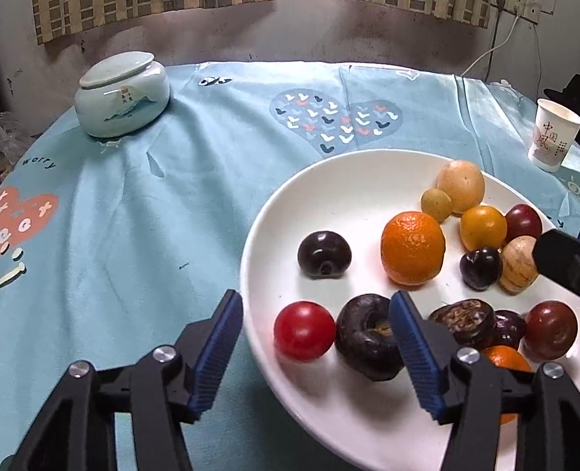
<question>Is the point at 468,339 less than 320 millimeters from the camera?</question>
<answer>yes</answer>
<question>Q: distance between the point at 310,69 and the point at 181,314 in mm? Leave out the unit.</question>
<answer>421</answer>
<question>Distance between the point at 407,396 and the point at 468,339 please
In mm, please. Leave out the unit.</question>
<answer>45</answer>
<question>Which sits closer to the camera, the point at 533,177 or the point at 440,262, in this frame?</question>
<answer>point at 440,262</answer>
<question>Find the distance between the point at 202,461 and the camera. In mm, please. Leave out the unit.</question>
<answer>125</answer>
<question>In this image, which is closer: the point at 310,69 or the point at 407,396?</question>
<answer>point at 407,396</answer>
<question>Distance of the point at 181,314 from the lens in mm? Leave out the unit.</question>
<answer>184</answer>
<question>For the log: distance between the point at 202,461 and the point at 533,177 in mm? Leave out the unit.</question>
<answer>419</answer>
